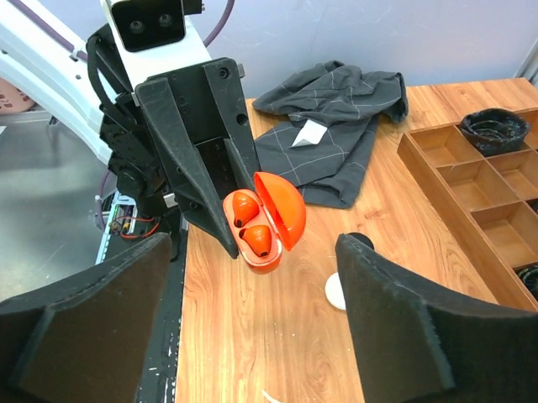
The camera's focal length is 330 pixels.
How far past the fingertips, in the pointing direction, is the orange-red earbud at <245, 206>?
2.8 cm

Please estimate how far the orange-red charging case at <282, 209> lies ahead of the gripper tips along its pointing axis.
1.9 cm

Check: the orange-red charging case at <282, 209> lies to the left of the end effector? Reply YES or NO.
NO

